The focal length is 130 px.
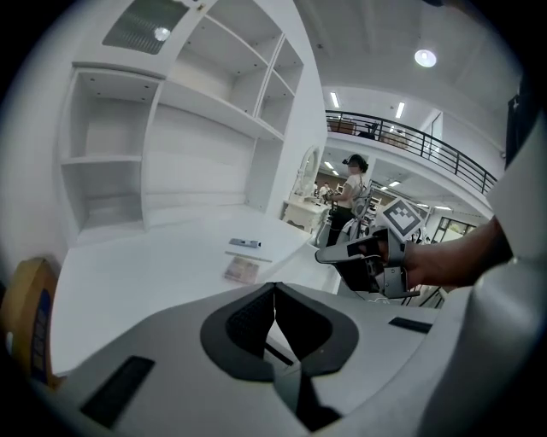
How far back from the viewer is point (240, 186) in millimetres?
941

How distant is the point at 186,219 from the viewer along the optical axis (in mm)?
517

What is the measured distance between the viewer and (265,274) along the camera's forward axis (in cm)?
38.0

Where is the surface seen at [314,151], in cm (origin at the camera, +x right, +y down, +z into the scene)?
(63.6, -105.4, 181.2)

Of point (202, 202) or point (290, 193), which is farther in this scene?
point (290, 193)

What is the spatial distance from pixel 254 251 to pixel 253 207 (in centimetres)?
57.4

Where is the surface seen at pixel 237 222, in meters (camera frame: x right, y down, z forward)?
(-0.183, 0.014, 0.651)

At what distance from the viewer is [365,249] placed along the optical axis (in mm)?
182

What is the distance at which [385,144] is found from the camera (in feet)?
8.892

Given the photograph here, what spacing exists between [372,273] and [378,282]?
0.020 metres

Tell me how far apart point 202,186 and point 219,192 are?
125 mm

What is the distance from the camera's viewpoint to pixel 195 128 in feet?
1.731

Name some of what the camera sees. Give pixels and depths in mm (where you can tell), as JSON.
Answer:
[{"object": "palette", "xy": [243, 271], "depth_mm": 343}, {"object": "person", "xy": [353, 183]}]

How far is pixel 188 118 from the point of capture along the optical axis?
0.474 metres

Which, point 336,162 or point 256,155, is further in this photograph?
point 336,162

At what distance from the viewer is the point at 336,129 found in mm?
3569

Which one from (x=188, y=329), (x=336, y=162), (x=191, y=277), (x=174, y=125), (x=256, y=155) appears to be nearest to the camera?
(x=188, y=329)

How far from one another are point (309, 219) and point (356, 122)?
4.309 m
